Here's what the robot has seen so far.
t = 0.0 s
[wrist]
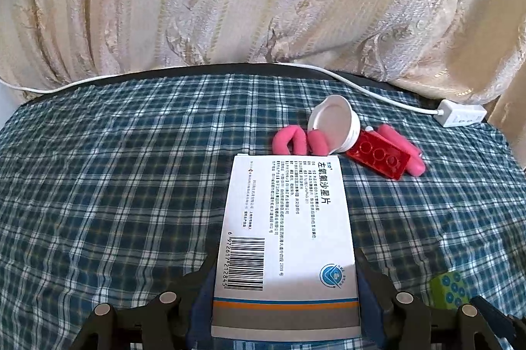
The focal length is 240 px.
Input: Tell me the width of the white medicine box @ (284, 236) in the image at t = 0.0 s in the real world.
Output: 6.3 cm
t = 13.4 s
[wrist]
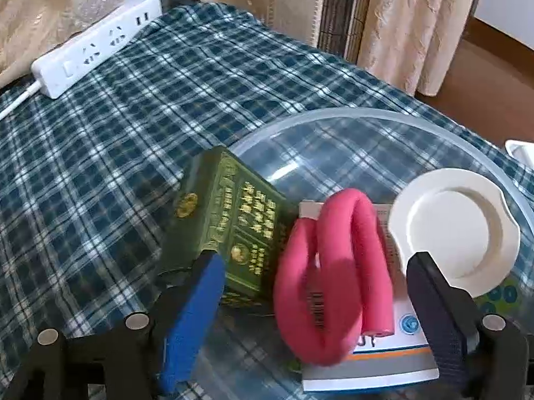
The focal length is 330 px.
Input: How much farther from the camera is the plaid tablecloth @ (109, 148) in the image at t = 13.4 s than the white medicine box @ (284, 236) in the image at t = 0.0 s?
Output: 12.8 cm
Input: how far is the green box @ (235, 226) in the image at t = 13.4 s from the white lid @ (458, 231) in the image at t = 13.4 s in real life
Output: 10.4 cm
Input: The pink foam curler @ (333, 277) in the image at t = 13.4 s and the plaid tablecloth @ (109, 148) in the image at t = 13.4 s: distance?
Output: 21.3 cm
